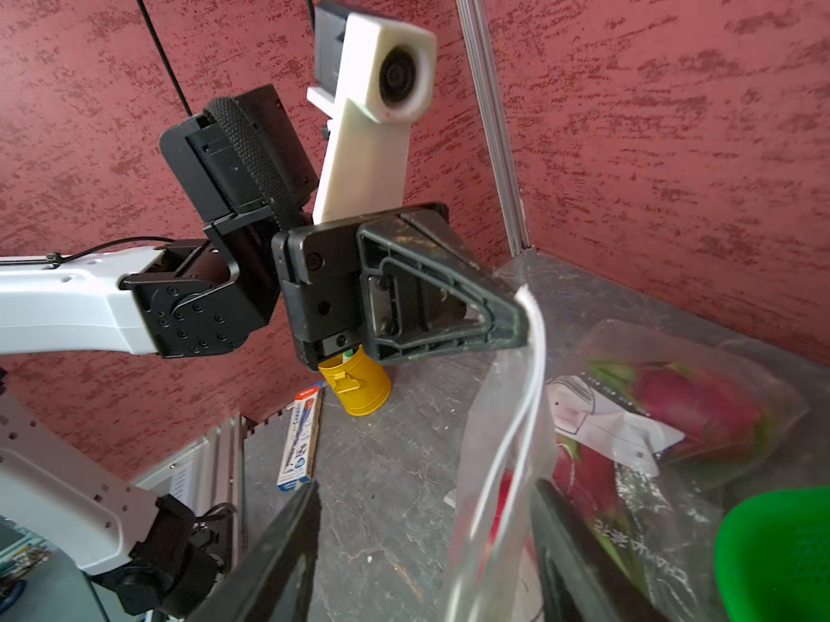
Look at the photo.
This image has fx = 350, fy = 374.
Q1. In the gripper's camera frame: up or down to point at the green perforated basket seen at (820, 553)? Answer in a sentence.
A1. In the camera picture, the vertical way to aim at the green perforated basket is down.

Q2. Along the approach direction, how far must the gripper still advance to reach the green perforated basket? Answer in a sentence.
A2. Ignoring sideways offset, the green perforated basket is ahead of the fingertips along the approach axis by 94 millimetres.

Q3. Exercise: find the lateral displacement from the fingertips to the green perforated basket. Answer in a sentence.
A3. Measured left/right from the fingertips, the green perforated basket sits 293 millimetres right.

